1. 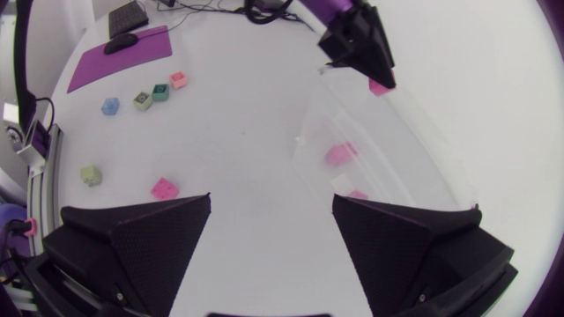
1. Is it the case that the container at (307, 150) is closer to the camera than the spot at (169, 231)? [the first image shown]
no
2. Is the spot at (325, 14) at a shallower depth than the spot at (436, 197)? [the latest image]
yes
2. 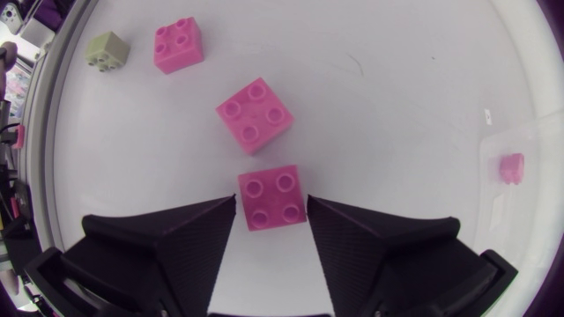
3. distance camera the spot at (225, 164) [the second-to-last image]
roughly 32 centimetres
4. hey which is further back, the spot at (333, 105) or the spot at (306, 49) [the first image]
the spot at (306, 49)
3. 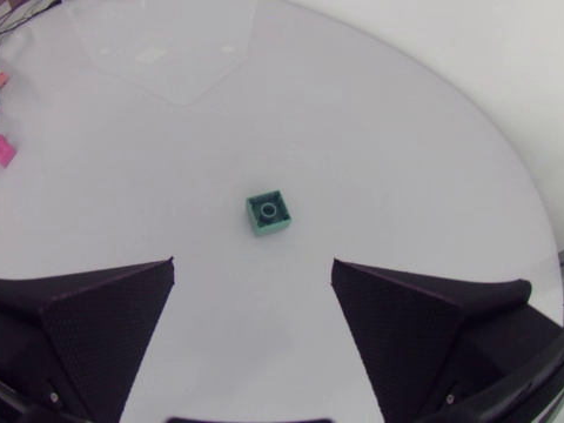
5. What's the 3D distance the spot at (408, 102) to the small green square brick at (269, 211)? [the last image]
roughly 30 centimetres
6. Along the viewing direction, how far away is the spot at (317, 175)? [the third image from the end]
roughly 29 centimetres
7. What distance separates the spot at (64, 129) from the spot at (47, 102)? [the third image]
roughly 10 centimetres
